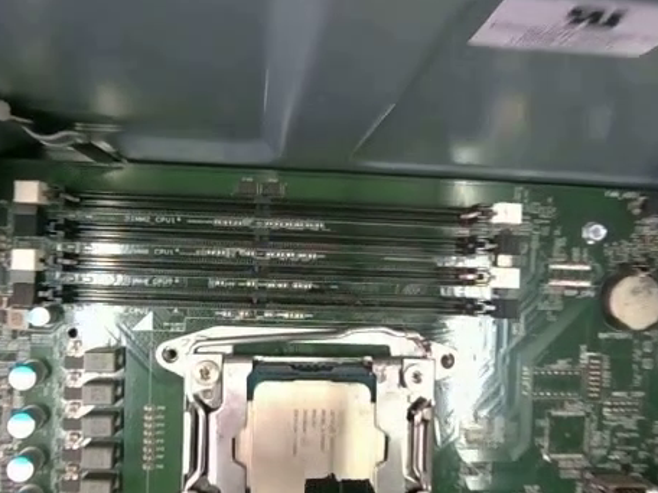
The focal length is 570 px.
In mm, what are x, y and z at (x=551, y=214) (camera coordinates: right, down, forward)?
(80, -11, 208)

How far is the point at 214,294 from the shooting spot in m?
0.190

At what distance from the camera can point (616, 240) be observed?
8.31 inches

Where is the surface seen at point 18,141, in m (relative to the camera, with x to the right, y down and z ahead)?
(-0.095, -0.032, 0.172)

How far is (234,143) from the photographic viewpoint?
0.181 meters

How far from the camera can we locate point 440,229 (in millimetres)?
200

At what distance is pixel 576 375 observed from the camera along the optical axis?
206 mm

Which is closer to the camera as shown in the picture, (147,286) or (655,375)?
(147,286)

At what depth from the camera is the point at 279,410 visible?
0.183 meters

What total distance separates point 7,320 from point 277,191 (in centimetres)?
9.8

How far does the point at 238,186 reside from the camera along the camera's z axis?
193 mm

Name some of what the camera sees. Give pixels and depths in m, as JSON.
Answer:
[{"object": "cpu", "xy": [310, 425], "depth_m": 0.184}, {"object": "green motherboard", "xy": [564, 407], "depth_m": 0.205}]

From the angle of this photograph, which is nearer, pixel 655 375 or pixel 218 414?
pixel 218 414

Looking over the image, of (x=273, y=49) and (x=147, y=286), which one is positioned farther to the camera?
(x=147, y=286)

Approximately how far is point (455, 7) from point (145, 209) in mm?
131

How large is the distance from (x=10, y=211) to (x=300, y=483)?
0.432ft

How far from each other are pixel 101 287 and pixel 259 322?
53 mm

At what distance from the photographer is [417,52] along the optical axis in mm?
103
